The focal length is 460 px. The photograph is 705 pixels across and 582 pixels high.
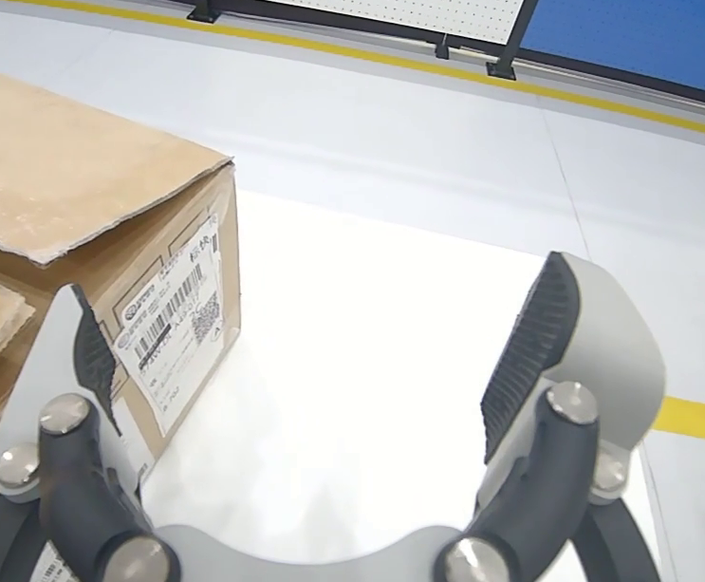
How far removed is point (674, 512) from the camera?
94.3 centimetres

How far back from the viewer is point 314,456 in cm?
31.5

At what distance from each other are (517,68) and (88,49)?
1.948m

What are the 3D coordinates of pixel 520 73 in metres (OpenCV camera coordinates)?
(0.801, -1.002, 2.140)

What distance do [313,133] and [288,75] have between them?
423mm

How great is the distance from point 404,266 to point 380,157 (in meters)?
1.232

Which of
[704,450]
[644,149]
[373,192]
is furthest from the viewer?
[644,149]

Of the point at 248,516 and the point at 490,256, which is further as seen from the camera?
the point at 490,256

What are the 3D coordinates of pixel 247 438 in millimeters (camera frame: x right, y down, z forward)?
(-72, 103, 315)

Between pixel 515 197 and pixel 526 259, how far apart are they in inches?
46.73

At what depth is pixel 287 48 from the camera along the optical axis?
77.76 inches

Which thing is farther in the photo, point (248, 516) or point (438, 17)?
point (438, 17)

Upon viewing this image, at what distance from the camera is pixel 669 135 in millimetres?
1988

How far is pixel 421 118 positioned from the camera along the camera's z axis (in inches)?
69.45

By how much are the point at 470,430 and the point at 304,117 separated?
5.014 feet

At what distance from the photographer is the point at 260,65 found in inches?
72.78

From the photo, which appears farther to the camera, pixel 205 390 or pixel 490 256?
pixel 490 256

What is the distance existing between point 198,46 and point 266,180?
0.939 m

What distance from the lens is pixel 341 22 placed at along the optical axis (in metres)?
2.095

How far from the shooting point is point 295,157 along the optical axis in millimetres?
1509

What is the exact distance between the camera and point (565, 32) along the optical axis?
2.004 meters

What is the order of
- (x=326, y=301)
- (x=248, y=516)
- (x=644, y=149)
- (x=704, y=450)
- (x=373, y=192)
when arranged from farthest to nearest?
(x=644, y=149) > (x=373, y=192) > (x=704, y=450) > (x=326, y=301) > (x=248, y=516)

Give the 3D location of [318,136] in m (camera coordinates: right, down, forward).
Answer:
(-0.130, -0.518, 1.601)
